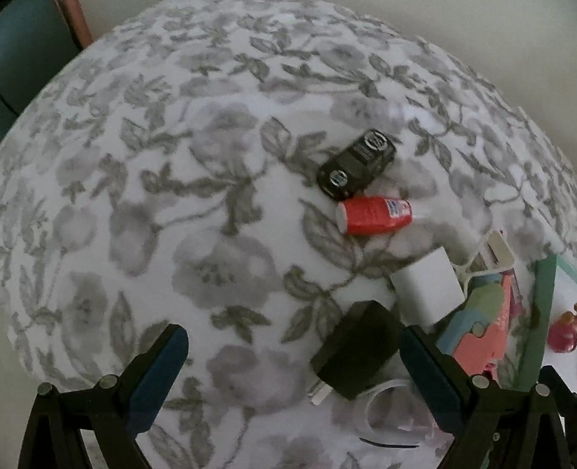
[request] From this vantage point, how far off is the spot at pixel (141,248)?
[reply] ~6.8 inches
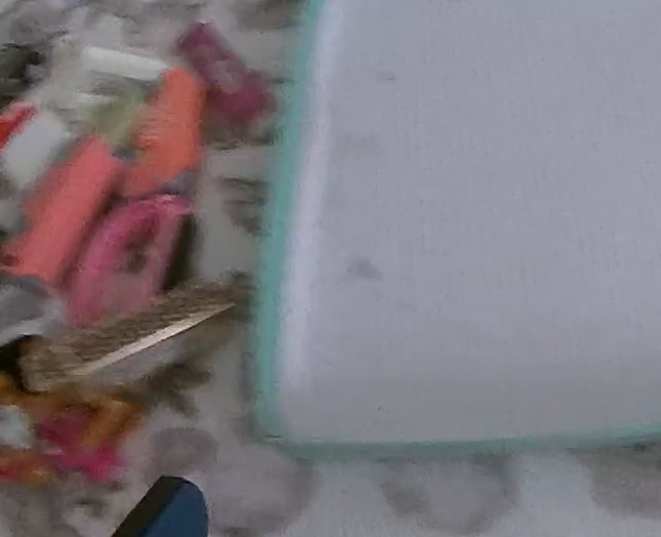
[request] From this vantage point, how far off is the spot at pixel (404,193)?
[reply] ~9.7 inches
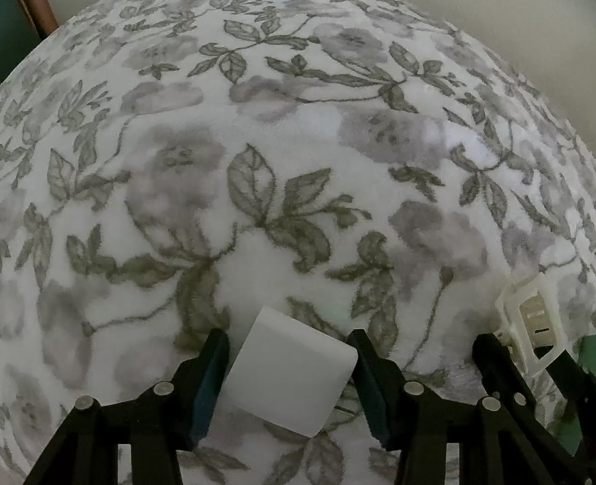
[request] From this vantage point, how far off is the spot at pixel (332,334)?
[reply] ~4.8 inches
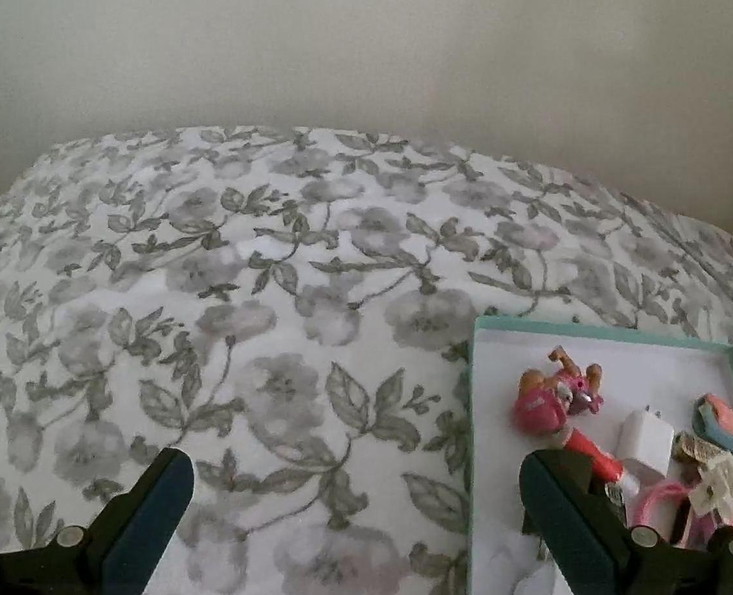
[request] From this vantage point, how far off is the spot at pixel (114,318)?
[reply] ~12.2 inches
